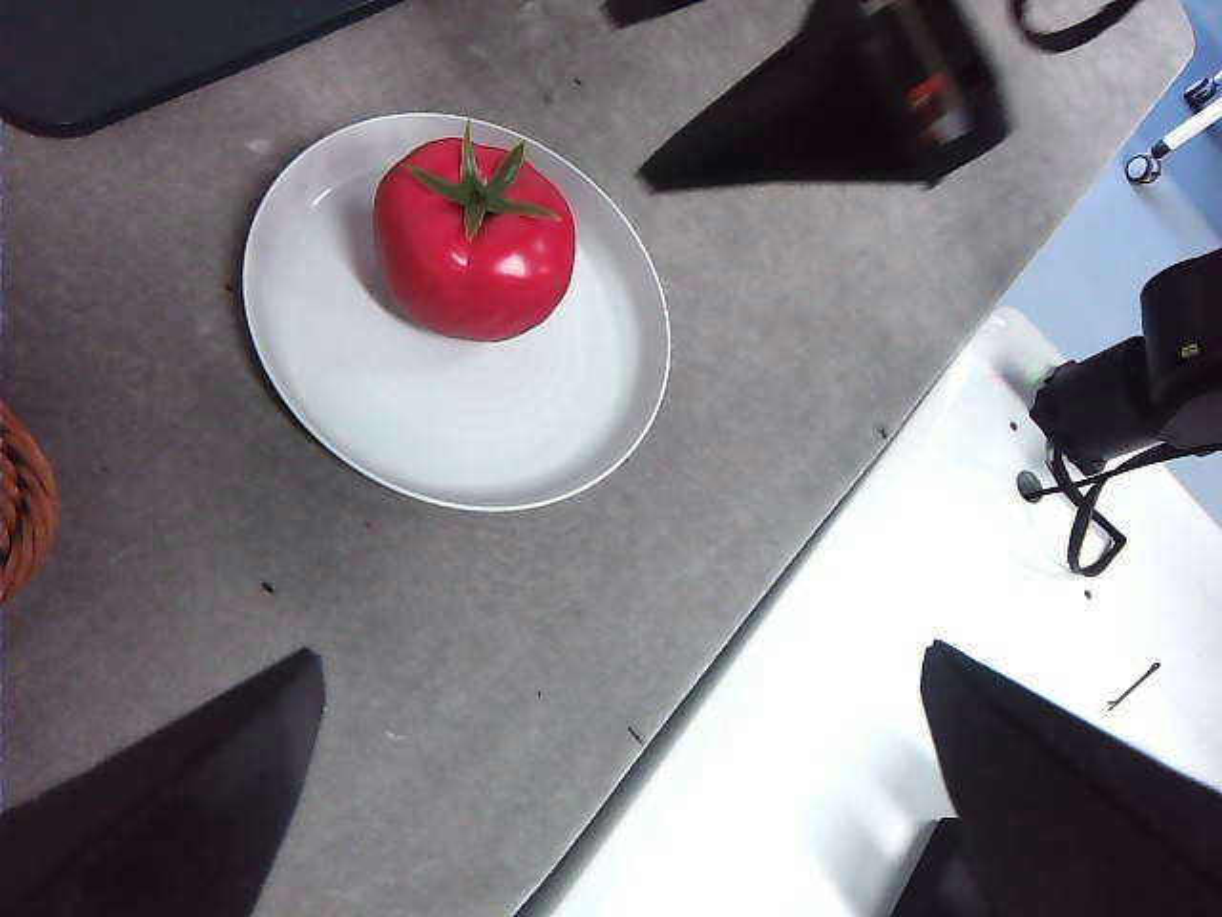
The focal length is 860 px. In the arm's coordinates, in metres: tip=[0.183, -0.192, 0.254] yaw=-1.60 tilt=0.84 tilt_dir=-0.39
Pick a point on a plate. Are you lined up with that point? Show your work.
Plate: pixel (480, 423)
Spot straight below the gripper: (397, 778)
Gap right in the image ≈ 0.019 m
Gap up in the image ≈ 0.145 m
Image right, in the arm's axes = (cos(yaw), sin(yaw)) = (cos(-1.60), sin(-1.60)) = (-0.029, -1.000)
Image up, in the arm's axes = (-sin(yaw), cos(yaw)) = (1.000, -0.029)
Move = gap right × image right + gap up × image up = 0.019 × (-0.029, -1.000) + 0.145 × (1.000, -0.029) = (0.144, -0.023) m
New position = tip + move = (0.183, -0.192) + (0.144, -0.023) = (0.327, -0.215) m
Length of the move = √(0.144² + (-0.023)²) = 0.146 m
Lined up (within 0.02 m)? 0.146 ≥ 0.02, so no
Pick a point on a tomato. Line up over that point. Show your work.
Tomato: pixel (474, 237)
Spot straight below the gripper: (397, 778)
Gap right in the image ≈ -0.001 m
Gap up in the image ≈ 0.194 m
Image right, in the arm's axes = (cos(yaw), sin(yaw)) = (cos(-1.60), sin(-1.60)) = (-0.029, -1.000)
Image up, in the arm's axes = (-sin(yaw), cos(yaw)) = (1.000, -0.029)
Move = gap right × image right + gap up × image up = -0.001 × (-0.029, -1.000) + 0.194 × (1.000, -0.029) = (0.194, -0.005) m
New position = tip + move = (0.183, -0.192) + (0.194, -0.005) = (0.377, -0.197) m
Length of the move = √(0.194² + (-0.005)²) = 0.194 m
Already lined up (within 0.02 m)? 0.194 ≥ 0.02, so no
